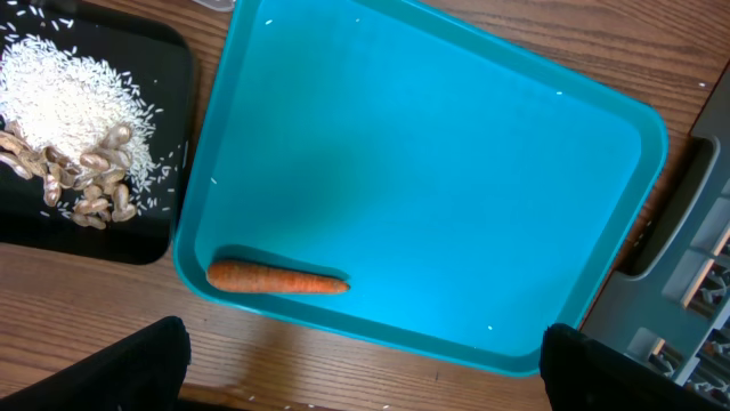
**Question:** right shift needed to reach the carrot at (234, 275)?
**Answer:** no

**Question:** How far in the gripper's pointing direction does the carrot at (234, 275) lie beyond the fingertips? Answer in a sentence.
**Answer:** Along where the gripper points, the separation between its tips and the carrot at (234, 275) is 0.195 m.

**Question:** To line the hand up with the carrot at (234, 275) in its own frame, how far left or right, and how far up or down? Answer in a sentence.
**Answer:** The in-plane displacement from the gripper axis to the carrot at (234, 275) amounts to 0.116 m left and 0.126 m down.

